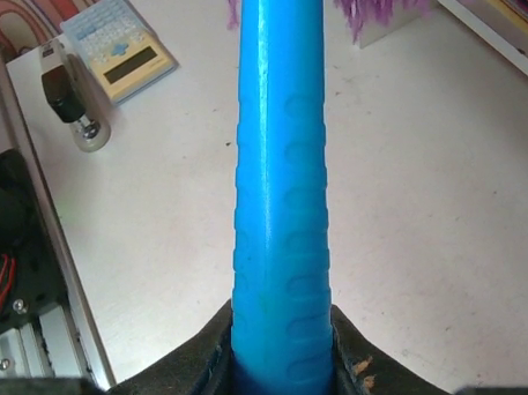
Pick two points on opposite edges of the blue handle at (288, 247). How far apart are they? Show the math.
Real size ≈ 1.9 cm
Edges: (236, 247), (327, 247)
Size in pixels = 327 − 236 = 91 px
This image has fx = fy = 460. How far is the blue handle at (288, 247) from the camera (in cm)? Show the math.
Depth = focal length × real size ÷ size in pixels = 460 × 1.9 ÷ 91 = 9.6 cm
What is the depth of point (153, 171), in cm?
44.2
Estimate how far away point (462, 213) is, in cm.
36.5
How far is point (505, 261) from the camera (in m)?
0.343
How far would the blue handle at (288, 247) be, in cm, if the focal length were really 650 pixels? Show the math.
Depth = focal length × real size ÷ size in pixels = 650 × 1.9 ÷ 91 = 13.6 cm
